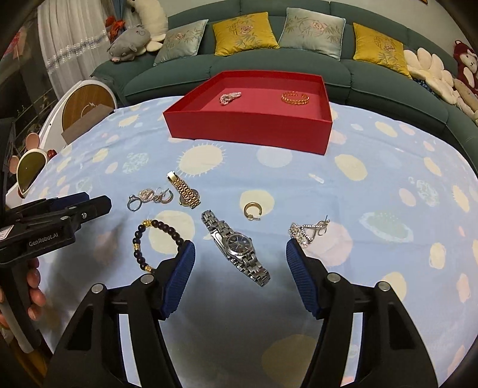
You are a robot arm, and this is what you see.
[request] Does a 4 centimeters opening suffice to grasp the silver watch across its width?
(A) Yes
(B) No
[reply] A
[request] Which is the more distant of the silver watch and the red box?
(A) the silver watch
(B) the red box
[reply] B
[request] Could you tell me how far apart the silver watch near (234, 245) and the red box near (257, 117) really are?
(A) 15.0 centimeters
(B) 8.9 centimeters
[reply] A
